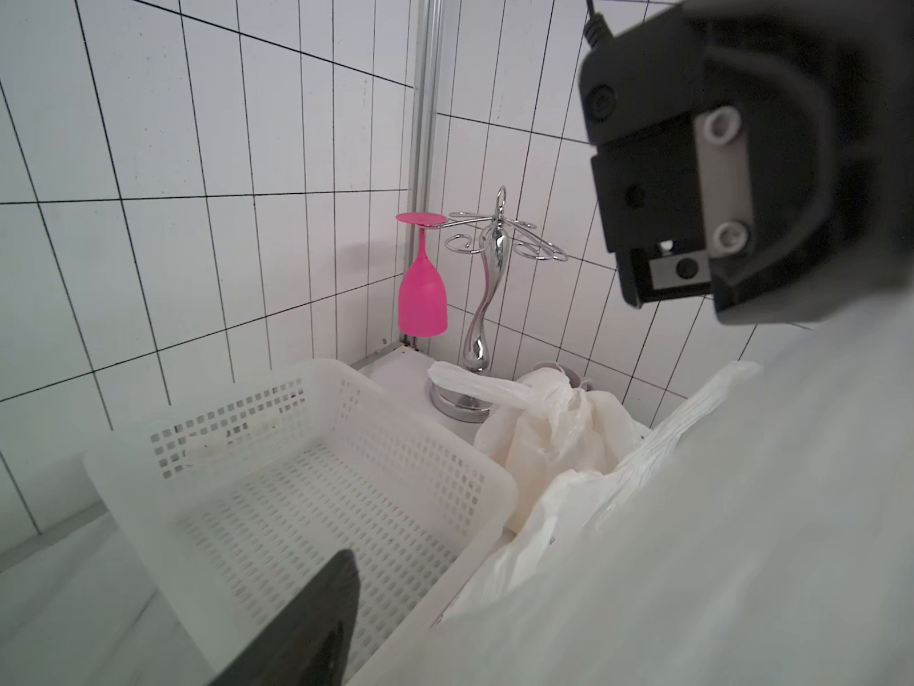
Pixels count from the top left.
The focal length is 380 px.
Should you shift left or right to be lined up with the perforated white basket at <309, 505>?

left

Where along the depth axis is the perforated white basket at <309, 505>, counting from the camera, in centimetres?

45.0

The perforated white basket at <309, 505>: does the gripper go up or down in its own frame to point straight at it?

down

